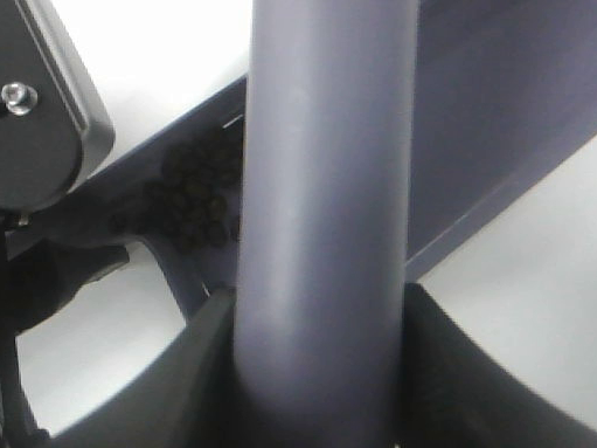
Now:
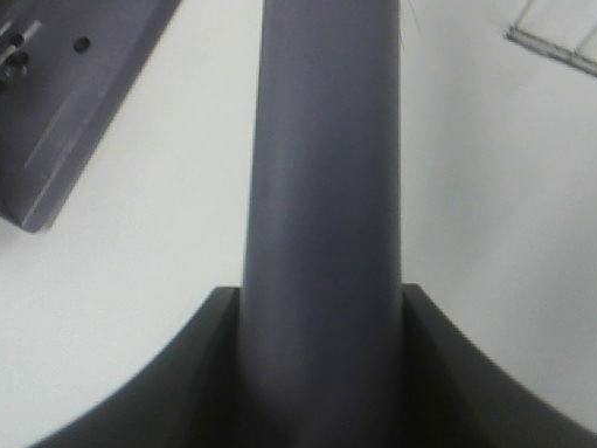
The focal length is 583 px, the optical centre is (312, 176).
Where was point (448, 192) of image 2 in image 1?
out of view
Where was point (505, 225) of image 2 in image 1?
out of view
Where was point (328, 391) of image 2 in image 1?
moved
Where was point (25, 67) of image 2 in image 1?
hidden
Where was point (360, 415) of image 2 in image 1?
moved
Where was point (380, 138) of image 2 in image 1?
moved
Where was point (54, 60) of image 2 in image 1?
hidden
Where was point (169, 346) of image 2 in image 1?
on the gripper
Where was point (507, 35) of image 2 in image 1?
out of view
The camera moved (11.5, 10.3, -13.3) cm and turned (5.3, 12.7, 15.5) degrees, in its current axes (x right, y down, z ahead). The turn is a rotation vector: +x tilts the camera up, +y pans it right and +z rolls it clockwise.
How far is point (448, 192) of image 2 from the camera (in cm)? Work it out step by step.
Match in image 1: out of view, so can't triangulate
Estimated depth ≈ 33.8 cm
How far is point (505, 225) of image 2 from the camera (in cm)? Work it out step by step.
Match in image 1: out of view, so can't triangulate
Estimated depth ≈ 33.2 cm
